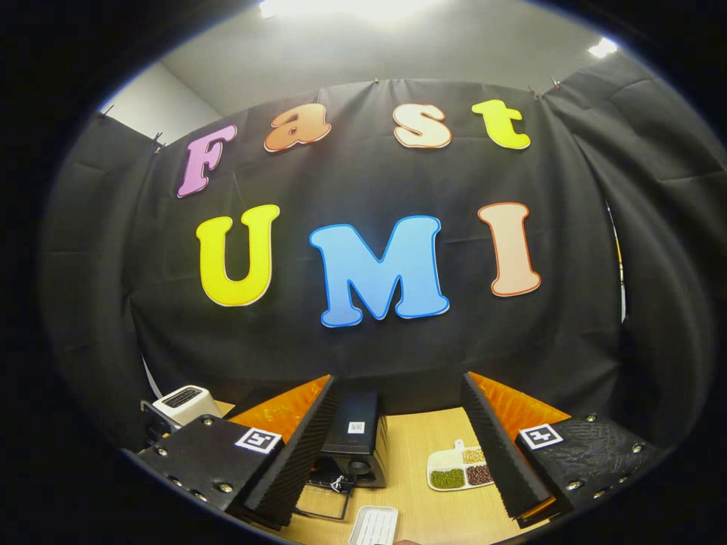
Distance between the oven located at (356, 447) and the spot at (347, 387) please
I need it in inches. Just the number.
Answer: 13.0
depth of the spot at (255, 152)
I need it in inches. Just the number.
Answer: 26.3
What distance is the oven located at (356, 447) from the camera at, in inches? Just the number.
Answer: 11.6
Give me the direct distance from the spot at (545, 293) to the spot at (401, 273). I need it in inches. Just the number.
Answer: 17.5
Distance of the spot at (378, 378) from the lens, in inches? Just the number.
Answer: 24.1
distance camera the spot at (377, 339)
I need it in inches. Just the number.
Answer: 24.4
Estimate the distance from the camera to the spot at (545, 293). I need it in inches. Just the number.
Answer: 22.3
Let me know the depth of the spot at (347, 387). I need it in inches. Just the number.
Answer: 24.4
